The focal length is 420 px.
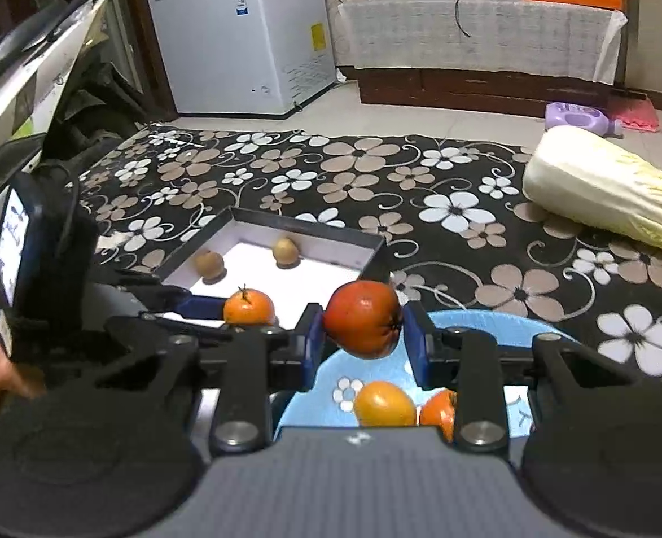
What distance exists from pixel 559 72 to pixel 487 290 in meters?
1.507

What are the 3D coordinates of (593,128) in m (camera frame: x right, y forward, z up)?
(0.988, 1.285, 0.502)

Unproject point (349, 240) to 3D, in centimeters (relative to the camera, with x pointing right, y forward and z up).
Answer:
(1.5, 34.8, 2.4)

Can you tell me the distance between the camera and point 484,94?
62.37 inches

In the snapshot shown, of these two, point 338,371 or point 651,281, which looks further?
point 651,281

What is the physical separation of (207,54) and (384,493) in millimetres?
2220

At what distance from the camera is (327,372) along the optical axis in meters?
0.257

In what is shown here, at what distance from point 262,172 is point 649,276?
1.548 ft

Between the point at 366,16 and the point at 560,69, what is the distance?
86.7cm

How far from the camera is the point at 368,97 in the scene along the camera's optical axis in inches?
74.93

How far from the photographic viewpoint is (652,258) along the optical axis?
11.81 inches

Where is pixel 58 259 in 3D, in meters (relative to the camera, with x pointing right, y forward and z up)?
(-0.116, 0.152, 0.000)

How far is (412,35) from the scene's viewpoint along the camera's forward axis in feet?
5.105

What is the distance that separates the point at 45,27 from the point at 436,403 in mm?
1359

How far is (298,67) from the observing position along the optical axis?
6.262 ft

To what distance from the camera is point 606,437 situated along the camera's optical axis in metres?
0.050

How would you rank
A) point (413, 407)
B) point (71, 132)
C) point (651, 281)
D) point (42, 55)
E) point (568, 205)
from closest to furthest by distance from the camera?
point (413, 407), point (651, 281), point (568, 205), point (42, 55), point (71, 132)

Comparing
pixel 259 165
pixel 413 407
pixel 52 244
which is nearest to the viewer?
pixel 52 244

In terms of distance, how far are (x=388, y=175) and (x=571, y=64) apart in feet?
4.498

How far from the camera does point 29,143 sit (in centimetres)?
93.1

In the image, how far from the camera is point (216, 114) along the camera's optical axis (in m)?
2.148

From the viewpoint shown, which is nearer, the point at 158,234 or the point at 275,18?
the point at 158,234

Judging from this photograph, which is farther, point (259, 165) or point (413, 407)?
point (259, 165)
